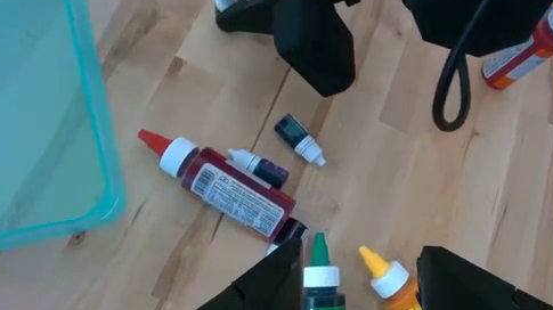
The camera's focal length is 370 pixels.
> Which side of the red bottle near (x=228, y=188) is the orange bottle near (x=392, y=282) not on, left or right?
left
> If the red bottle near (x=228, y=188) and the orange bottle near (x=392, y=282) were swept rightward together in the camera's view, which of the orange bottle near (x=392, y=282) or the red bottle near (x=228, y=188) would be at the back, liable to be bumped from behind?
the red bottle
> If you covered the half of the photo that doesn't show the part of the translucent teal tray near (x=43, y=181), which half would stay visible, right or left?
left
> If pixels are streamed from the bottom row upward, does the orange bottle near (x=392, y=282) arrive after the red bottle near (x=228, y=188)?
no
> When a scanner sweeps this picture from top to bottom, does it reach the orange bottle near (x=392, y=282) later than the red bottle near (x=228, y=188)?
yes
